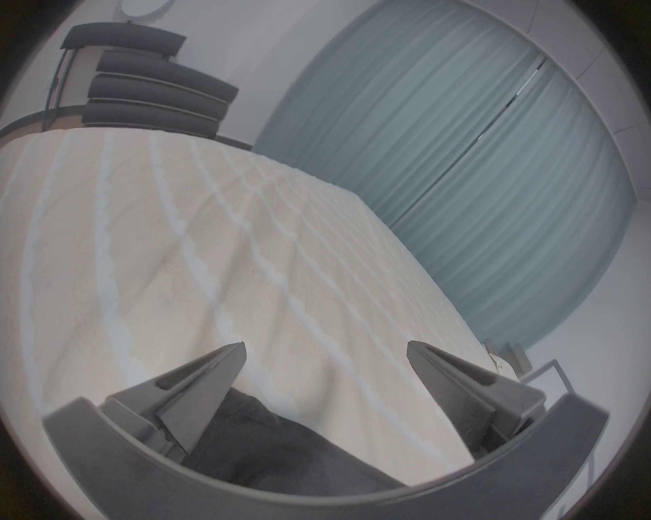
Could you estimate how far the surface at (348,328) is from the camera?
7.9 inches
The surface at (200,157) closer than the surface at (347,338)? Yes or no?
no
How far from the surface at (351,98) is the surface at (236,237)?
64.4 inches
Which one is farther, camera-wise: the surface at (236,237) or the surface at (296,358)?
the surface at (236,237)
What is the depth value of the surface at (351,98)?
44.0 inches
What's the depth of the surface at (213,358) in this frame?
2.6 inches
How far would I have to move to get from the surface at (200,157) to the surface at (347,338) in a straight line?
14.3 inches
